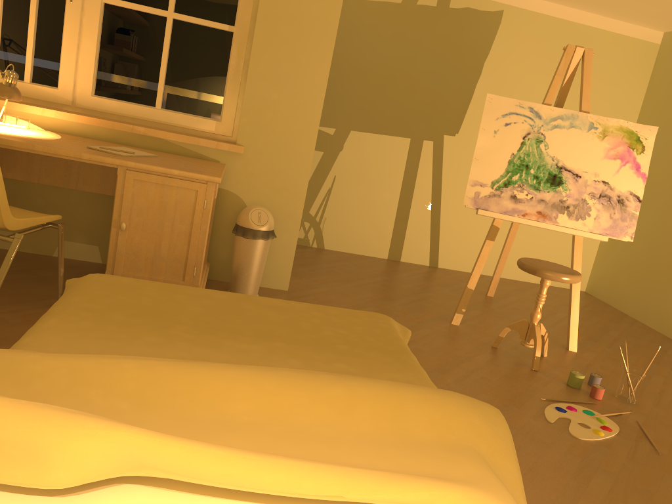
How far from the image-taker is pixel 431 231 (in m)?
5.21

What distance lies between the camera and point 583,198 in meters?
3.57

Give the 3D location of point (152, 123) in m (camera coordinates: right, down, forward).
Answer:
(-1.09, -0.77, 3.46)

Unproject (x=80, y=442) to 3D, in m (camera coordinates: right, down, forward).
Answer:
(-0.42, 0.31, 0.95)

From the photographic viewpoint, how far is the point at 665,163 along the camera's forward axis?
481cm

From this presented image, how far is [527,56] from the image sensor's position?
4.96 m

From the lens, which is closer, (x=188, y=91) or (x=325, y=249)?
(x=188, y=91)

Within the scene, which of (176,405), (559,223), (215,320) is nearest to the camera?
(176,405)

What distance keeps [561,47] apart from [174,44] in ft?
10.9

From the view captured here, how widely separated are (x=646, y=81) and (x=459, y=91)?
68.2 inches

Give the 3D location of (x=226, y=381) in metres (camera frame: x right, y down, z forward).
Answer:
(-0.24, 0.29, 1.29)

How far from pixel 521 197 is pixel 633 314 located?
2074 mm

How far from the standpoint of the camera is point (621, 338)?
417 cm

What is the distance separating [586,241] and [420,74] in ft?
7.34

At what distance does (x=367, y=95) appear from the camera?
15.9 feet

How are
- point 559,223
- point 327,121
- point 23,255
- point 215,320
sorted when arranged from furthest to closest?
point 327,121
point 559,223
point 23,255
point 215,320

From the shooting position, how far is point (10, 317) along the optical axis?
2503 millimetres

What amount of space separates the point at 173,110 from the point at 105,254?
3.11 ft

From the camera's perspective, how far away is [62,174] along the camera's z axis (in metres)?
3.24

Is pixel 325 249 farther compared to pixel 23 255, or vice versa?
pixel 325 249

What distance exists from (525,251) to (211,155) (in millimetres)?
3230

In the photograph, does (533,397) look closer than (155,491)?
No

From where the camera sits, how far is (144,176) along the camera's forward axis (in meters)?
2.72
